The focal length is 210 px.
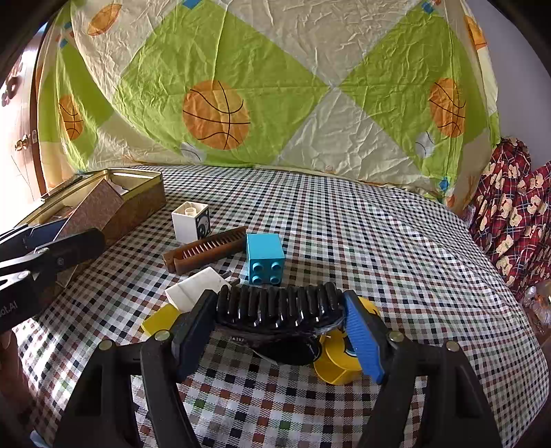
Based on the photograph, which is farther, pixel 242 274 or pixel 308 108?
pixel 308 108

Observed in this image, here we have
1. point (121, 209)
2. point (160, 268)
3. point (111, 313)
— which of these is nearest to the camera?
point (111, 313)

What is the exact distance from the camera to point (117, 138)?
405 mm

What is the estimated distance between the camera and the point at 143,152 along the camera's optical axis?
1.453 feet

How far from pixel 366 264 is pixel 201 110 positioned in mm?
426

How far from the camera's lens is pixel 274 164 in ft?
1.477

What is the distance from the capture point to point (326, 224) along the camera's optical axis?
0.295 m

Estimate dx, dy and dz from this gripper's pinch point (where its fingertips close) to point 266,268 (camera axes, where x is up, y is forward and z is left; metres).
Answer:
(0.009, 0.053, 0.012)

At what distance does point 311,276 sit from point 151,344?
6.56 inches

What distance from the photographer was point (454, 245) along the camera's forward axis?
287 millimetres

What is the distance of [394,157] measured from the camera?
1.347ft

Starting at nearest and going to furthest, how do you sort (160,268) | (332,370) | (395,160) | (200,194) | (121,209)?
(332,370)
(160,268)
(121,209)
(200,194)
(395,160)

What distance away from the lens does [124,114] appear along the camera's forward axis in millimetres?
365

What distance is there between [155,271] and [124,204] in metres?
0.111

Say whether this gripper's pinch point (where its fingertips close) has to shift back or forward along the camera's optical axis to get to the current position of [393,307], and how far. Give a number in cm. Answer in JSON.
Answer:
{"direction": "forward", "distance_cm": 4.9}

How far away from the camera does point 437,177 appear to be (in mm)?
412

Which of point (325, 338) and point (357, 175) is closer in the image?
point (325, 338)

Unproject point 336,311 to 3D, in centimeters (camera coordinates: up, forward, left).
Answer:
(-3.8, 10.0, -3.0)

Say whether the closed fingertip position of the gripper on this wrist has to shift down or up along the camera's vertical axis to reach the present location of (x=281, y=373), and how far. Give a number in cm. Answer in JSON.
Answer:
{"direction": "down", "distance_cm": 5.7}

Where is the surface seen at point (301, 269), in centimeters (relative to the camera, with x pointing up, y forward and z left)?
(-3.3, 21.6, -2.4)

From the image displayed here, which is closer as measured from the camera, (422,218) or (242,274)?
(242,274)

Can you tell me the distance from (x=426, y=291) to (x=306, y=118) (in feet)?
1.232

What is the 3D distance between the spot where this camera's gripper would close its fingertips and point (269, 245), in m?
0.071

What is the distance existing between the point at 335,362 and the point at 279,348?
34 millimetres

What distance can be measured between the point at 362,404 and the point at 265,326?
9.3 cm

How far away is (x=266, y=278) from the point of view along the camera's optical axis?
18.9 centimetres

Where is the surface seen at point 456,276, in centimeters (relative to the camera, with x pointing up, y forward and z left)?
(-5.6, 21.9, -25.5)
